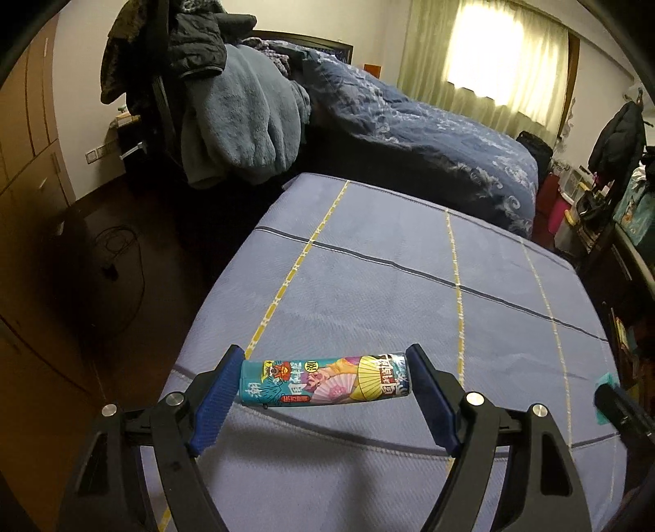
the point at [229, 454] camera range (cm) ... 11.6
the point at [486, 149] observed depth (cm) ... 49.6
the point at [181, 413] distance from lens (cm) ... 6.3
the point at [401, 364] to the point at [229, 454] dist (cm) ... 11.3
more remote of the point at [316, 249] and the point at [234, 140] ... point at [234, 140]
